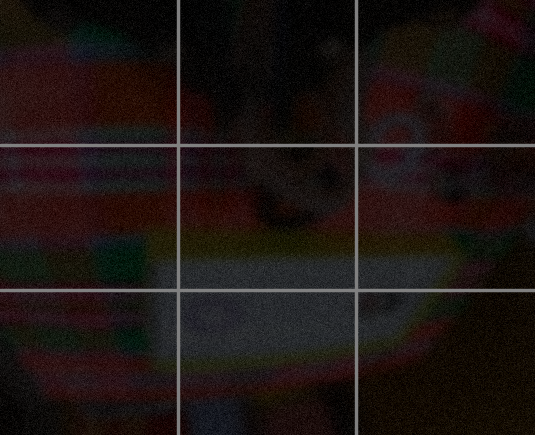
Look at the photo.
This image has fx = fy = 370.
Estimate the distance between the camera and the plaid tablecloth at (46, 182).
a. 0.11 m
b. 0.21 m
b
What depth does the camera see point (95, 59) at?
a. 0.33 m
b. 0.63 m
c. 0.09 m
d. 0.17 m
d
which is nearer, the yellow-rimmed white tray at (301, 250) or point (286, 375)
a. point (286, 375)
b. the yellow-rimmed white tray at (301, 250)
b
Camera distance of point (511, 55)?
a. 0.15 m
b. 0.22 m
b
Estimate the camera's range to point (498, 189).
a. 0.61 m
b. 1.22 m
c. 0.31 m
c
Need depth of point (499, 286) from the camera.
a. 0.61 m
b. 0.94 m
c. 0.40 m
b
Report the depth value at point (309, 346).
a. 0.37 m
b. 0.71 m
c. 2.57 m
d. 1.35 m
a
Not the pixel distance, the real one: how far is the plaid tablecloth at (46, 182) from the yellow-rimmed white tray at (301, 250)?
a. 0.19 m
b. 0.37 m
a
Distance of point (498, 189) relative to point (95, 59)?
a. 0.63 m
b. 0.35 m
b
